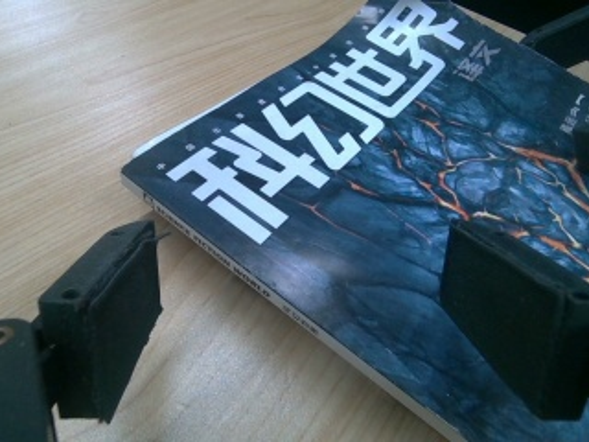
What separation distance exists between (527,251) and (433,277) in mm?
42

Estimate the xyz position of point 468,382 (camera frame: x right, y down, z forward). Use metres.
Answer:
(0.042, 0.040, 0.102)

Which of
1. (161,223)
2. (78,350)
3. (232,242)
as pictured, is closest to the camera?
(78,350)

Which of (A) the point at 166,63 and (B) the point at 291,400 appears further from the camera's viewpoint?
(A) the point at 166,63

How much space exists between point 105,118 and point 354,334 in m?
0.143

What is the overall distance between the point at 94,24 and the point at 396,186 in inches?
7.76

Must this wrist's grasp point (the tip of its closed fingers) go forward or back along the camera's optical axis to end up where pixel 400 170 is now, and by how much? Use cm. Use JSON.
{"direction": "forward", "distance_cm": 3.5}

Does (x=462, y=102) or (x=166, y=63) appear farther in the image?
(x=166, y=63)

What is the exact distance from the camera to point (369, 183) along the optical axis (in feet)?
0.460

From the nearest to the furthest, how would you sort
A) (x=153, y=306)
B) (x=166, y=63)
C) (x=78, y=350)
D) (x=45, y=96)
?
(x=78, y=350) < (x=153, y=306) < (x=45, y=96) < (x=166, y=63)

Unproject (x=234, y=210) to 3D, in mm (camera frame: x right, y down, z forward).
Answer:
(-19, -3, 121)

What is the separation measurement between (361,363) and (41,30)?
0.235 metres

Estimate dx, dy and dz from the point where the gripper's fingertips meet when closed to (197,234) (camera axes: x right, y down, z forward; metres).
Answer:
(-0.029, -0.002, 0.003)

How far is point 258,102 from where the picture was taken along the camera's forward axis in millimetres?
157

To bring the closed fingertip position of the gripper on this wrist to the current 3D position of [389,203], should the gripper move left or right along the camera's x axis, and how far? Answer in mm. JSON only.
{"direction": "right", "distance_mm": 31}

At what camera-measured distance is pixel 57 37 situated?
205mm

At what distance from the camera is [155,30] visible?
22.6cm

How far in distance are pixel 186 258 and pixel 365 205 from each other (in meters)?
0.064

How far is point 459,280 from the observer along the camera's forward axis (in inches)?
3.58

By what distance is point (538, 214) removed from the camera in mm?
146

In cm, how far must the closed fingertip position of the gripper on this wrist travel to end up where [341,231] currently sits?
1.8

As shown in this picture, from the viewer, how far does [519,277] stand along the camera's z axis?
7.4 cm

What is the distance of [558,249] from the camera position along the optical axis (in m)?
0.137

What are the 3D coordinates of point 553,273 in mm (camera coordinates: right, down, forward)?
(44, 9, 72)

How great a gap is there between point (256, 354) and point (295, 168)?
62 mm

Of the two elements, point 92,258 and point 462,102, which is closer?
point 92,258

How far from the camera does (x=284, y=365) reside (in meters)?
0.121
